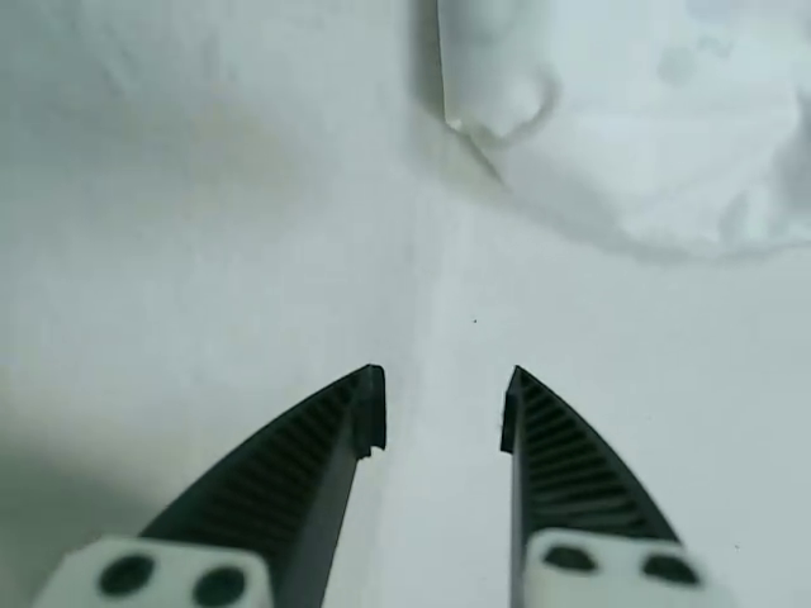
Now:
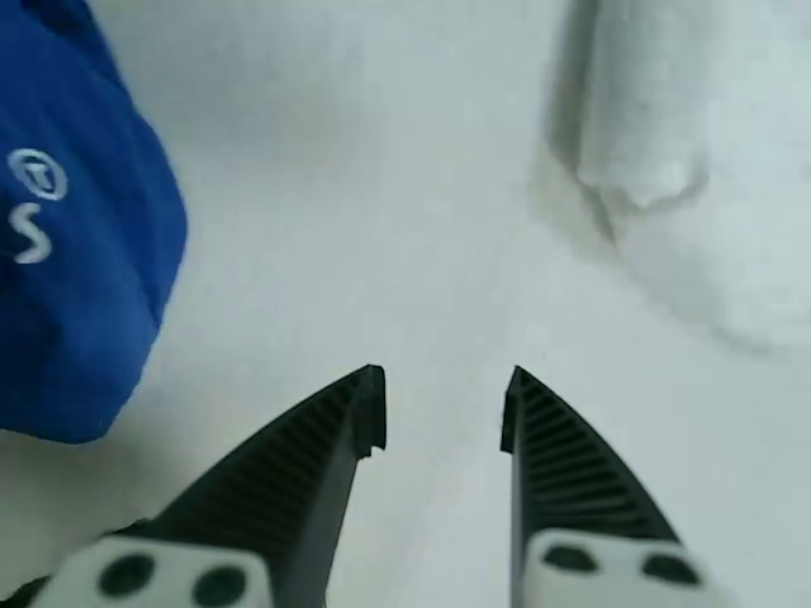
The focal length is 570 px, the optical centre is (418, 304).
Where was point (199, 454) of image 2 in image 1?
[143, 475]
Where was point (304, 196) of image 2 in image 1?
[187, 197]
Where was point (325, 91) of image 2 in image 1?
[182, 90]
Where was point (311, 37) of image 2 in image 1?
[157, 41]
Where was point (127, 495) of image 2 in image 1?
[82, 530]
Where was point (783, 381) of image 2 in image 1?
[716, 290]
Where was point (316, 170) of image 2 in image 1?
[192, 169]
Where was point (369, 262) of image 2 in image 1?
[266, 250]
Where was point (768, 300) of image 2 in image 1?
[667, 206]
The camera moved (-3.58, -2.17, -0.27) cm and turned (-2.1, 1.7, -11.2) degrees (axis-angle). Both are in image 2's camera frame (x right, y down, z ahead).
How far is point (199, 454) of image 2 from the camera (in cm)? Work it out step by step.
In image 1: (143, 475)
Lens distortion: small
Without the rotation = (143, 475) rotated by (2.1, -1.7, 11.2) degrees = (98, 397)
Disparity in x = 98 - 199 = -101 px
Pixels from centre = 98 - 418 = -320 px
Depth = (focal length * move right - pixels from centre * move ahead) / disparity = (570 * (-3.58) - (-320) * (-0.27)) / (-101) = (-2040.6 - 86.4) / (-101) = -2127 / (-101) = 21.1 cm
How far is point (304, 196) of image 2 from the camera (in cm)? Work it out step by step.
In image 1: (187, 197)
Lens distortion: small
Without the rotation = (187, 197) rotated by (2.1, -1.7, 11.2) degrees = (193, 128)
Disparity in x = 193 - 304 = -111 px
Pixels from centre = 193 - 418 = -225 px
Depth = (focal length * move right - pixels from centre * move ahead) / disparity = (570 * (-3.58) - (-225) * (-0.27)) / (-111) = (-2040.6 - 60.75) / (-111) = -2101.35 / (-111) = 18.9 cm
